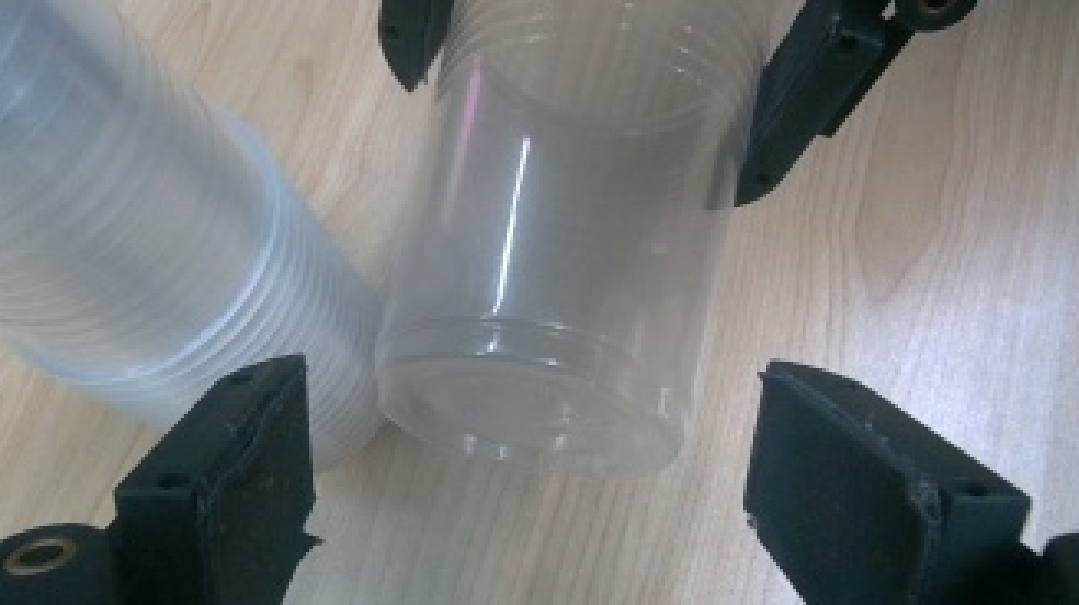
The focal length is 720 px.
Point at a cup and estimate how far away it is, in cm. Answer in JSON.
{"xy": [537, 353], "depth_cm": 10.0}
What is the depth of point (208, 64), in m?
0.302
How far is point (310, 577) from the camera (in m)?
0.216
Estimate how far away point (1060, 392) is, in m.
0.190
